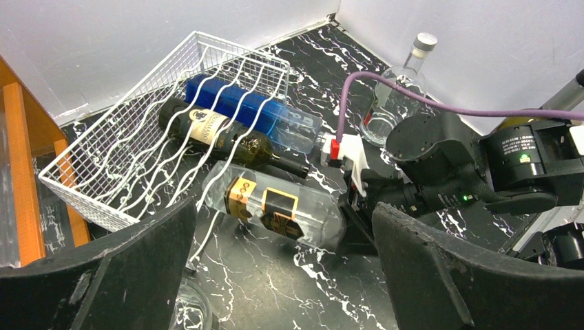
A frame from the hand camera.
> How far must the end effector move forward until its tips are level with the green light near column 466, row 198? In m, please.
0.093
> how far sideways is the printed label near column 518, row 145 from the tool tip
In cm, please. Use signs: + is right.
22.2
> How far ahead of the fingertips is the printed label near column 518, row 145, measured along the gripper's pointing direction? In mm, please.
112
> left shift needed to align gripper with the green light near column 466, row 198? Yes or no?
no
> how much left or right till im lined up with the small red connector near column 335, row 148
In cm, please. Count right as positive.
5.7
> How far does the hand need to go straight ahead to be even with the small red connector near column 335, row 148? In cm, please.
15.3
